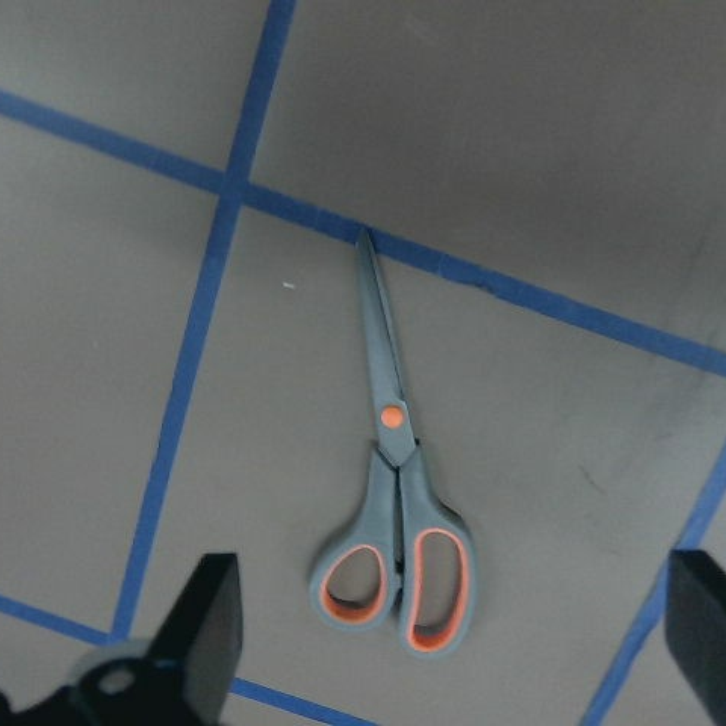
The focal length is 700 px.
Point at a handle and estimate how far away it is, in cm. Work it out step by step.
Pixel: (428, 518)
Opposite edges: (405, 551), (474, 550)
Size in the image = √((474 − 405)² + (551 − 550)²) = 69 px
Physical size ≈ 3.1 cm
Distance from the camera = focal length × physical size / size in the image = 700 × 3.1 / 69 = 31.4 cm
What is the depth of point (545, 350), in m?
0.290
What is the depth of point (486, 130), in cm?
27.4
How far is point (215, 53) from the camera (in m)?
0.277
